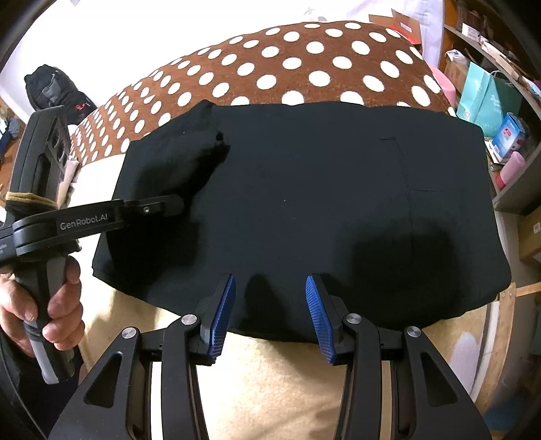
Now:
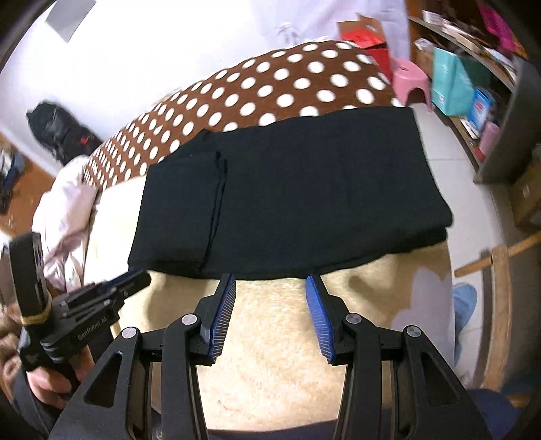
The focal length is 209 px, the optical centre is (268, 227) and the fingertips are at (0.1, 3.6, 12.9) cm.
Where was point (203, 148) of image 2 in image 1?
[199, 123]
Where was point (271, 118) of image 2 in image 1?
[299, 98]
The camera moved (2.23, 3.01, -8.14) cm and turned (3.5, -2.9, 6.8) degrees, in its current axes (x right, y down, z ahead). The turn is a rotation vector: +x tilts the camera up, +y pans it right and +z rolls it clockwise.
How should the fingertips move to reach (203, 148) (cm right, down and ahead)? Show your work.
In image 1: (199, 123)
Lens distortion: too large to triangulate
Depth ≈ 29.5 cm
Right of the camera ≈ -10.0 cm
Down from the camera ≈ -12.2 cm
Offset = (right, down, depth) − fingertips = (-10.0, -12.2, 29.5) − (0.1, 3.6, 12.9) = (-10.1, -15.8, 16.6) cm
Between the fingers? no
